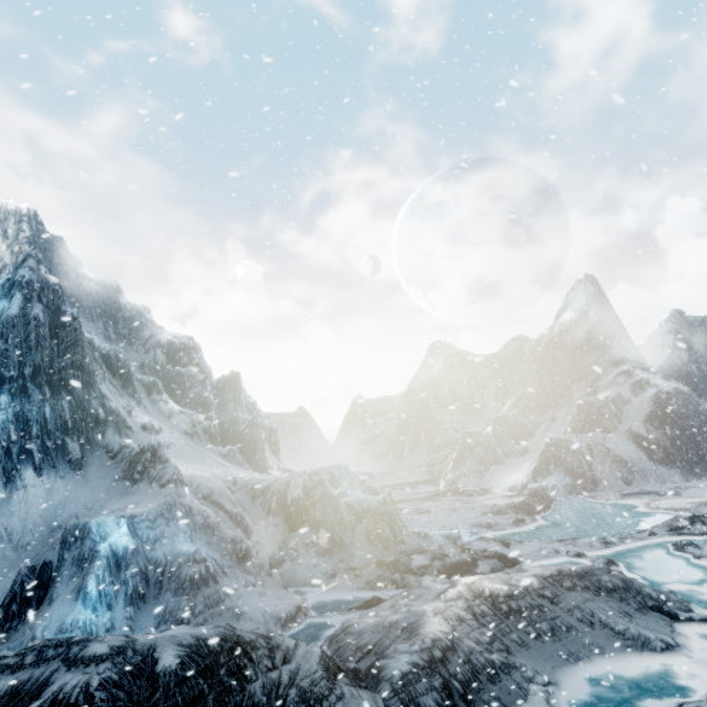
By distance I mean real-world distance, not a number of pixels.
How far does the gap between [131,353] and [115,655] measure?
37916 millimetres

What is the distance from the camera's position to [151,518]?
1828 centimetres

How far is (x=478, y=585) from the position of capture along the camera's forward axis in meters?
14.6

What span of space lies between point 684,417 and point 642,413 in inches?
171

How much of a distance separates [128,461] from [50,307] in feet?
36.2

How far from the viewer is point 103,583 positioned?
51.9ft

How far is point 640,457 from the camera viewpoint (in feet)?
155

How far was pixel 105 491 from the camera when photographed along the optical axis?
23.3 m

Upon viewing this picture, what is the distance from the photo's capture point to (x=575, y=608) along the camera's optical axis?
1392 cm

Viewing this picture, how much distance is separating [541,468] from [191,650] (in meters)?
46.3

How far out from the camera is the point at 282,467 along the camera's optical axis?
4405 centimetres

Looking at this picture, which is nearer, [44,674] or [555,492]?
[44,674]

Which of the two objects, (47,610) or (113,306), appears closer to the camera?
(47,610)

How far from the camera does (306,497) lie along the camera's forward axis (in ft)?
85.5

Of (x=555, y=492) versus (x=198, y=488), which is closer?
(x=198, y=488)

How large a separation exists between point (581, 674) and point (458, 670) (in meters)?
3.48

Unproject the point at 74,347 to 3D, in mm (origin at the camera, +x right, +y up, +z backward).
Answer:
(-16336, 291, -28082)

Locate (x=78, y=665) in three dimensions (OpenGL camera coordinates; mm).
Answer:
(-5045, -5789, -8764)

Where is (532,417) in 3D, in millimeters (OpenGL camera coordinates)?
(27474, -9841, -67481)

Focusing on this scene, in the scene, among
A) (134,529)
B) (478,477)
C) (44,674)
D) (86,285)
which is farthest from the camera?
(478,477)

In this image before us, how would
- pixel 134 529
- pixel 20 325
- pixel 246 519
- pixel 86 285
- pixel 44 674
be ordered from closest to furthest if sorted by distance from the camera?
1. pixel 44 674
2. pixel 134 529
3. pixel 246 519
4. pixel 20 325
5. pixel 86 285

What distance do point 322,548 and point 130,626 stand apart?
10265mm

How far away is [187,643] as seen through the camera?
964 centimetres
